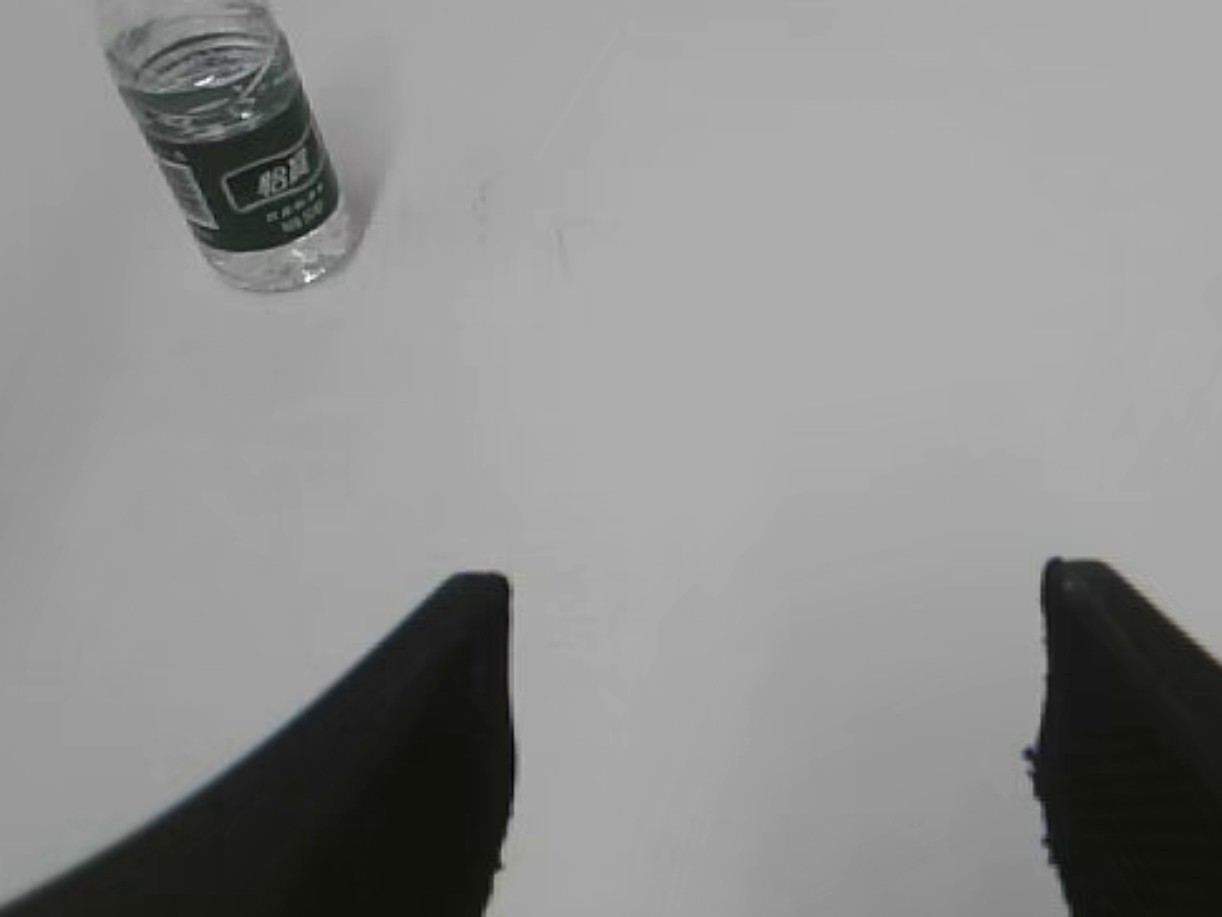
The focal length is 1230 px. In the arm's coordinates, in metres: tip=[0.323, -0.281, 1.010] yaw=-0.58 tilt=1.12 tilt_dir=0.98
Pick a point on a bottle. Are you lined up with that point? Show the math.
Bottle: at (230, 127)
Spot straight below the gripper: below the picture
Error right in the picture ~ -0.177 m
Error up in the picture ~ 0.289 m
Picture right, in the arm's axes = (cos(yaw), sin(yaw)) = (cos(-0.58), sin(-0.58)) = (0.836, -0.548)
Picture up, in the arm's axes = (-sin(yaw), cos(yaw)) = (0.548, 0.836)
Move = error right * picture right + error up * picture up = -0.177 * (0.836, -0.548) + 0.289 * (0.548, 0.836) = (0.010, 0.339) m
New position = tip + move = (0.323, -0.281) + (0.010, 0.339) = (0.333, 0.058) m
Distance to move = sqrt(0.010**2 + 0.339**2) = 0.339 m
Lined up (within 0.02 m)? 0.339 >= 0.02, so no
